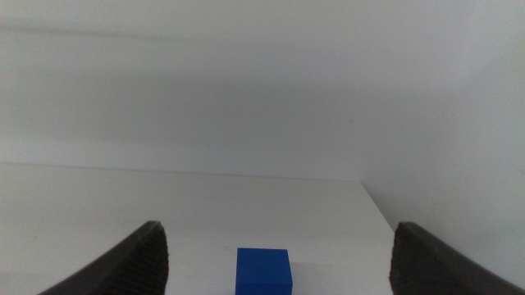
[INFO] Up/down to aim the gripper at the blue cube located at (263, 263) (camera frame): Down.
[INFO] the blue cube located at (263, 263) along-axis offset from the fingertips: 191 mm.
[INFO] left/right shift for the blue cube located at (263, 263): Left by 6 mm.
